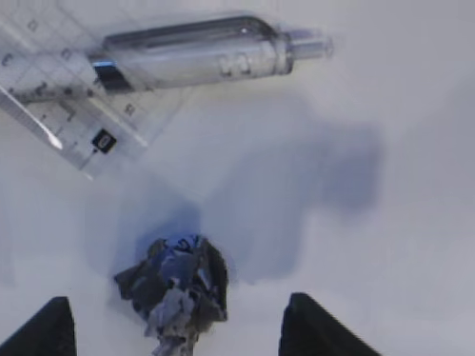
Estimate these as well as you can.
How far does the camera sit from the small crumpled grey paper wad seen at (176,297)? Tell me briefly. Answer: Depth: 12.1 centimeters.
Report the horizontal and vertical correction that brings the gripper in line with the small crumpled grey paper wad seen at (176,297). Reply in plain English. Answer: 0.0 centimeters right and 0.3 centimeters up to line up with the small crumpled grey paper wad seen at (176,297).
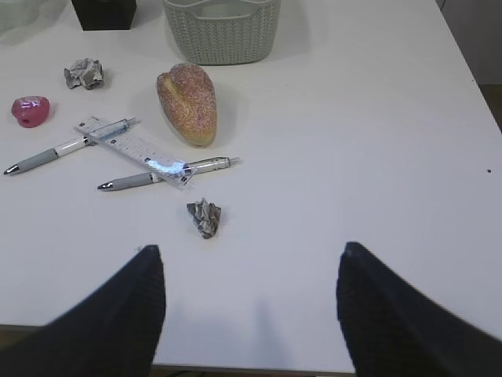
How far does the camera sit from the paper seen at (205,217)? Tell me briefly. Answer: Depth: 36.0 centimeters.
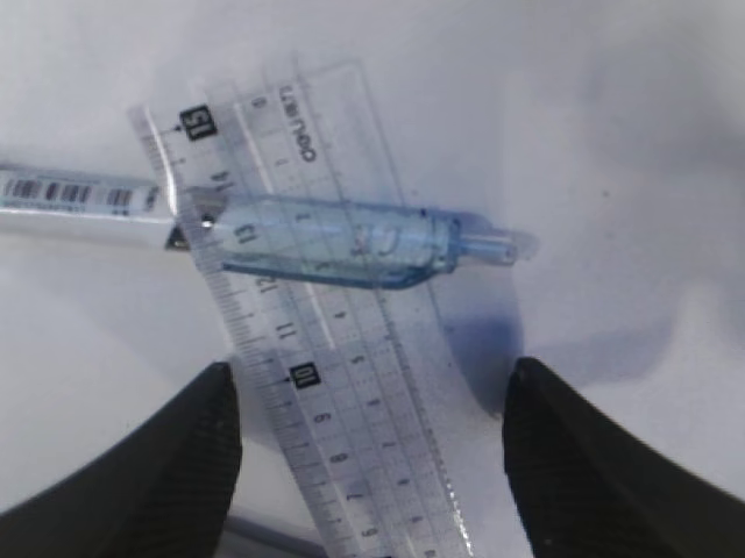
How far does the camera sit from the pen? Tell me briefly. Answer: Depth: 10.3 centimeters.
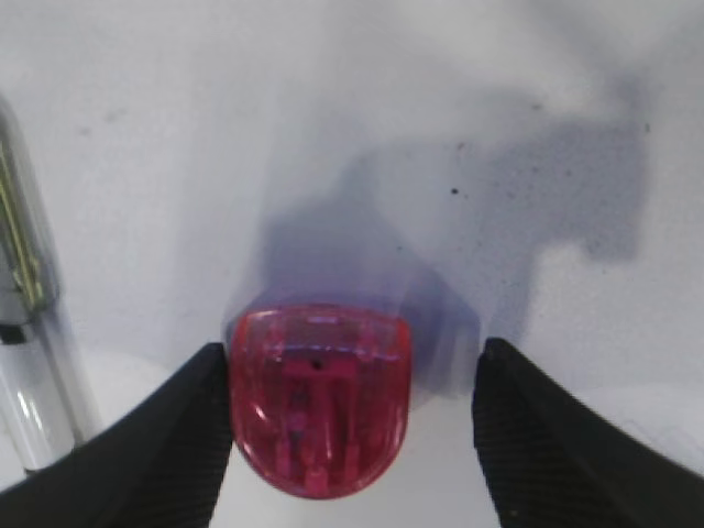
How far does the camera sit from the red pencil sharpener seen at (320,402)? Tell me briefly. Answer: Depth: 10.9 centimeters.
